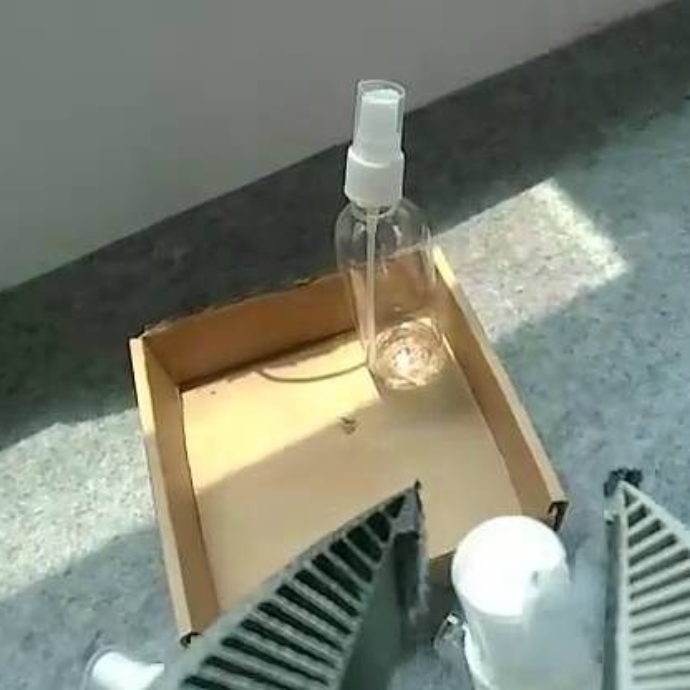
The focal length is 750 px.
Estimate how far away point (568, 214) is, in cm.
43.8
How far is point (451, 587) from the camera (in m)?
0.32
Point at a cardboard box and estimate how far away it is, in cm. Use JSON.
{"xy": [274, 438], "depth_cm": 36.3}
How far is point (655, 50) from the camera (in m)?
0.52
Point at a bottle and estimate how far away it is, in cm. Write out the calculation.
Position in the image: (385, 264)
Opposite edges: (336, 243), (428, 228)
Size in the image = √((428 − 336)² + (243 − 228)²) = 93 px
Actual size ≈ 3.9 cm
Depth = focal length × actual size / size in the image = 750 × 3.9 / 93 = 31.5 cm
